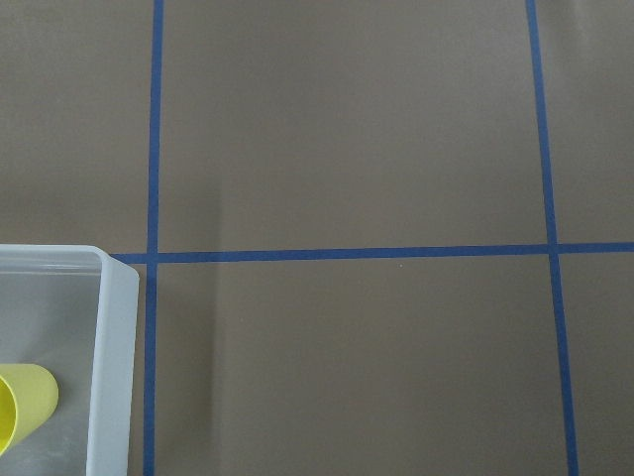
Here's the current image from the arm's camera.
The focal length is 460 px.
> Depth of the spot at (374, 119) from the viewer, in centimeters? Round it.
47
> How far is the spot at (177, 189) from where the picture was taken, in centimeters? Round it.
45
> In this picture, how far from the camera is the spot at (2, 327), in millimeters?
427
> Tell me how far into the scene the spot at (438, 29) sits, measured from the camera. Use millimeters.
491
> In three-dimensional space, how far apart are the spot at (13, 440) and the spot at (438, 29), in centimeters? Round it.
54
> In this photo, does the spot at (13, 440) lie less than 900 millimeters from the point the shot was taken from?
Yes.
